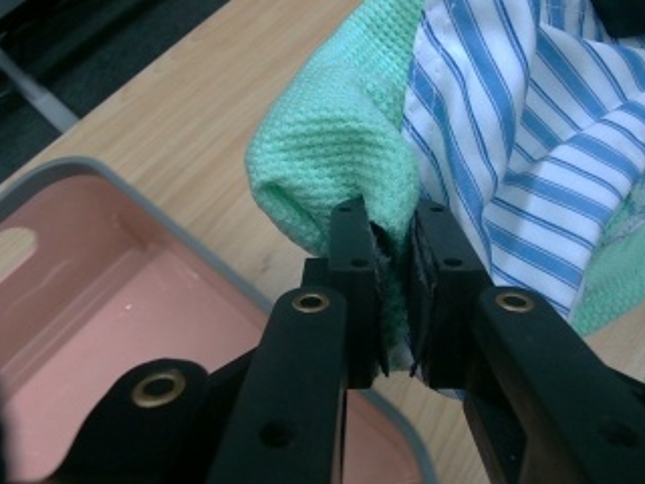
What's the spatial distance between the striped cloth at (557, 132) and the point at (569, 130) in meters?
0.004 meters

Is the point at (107, 204) at less than 0.18 meters from the camera? (Y/N)
N

How much farther than the striped cloth at (557, 132) is the point at (49, 57) from the camera in meters?
1.561 meters

Please identify which of the point at (89, 105) and the point at (569, 130) is nearest the camera.
the point at (569, 130)

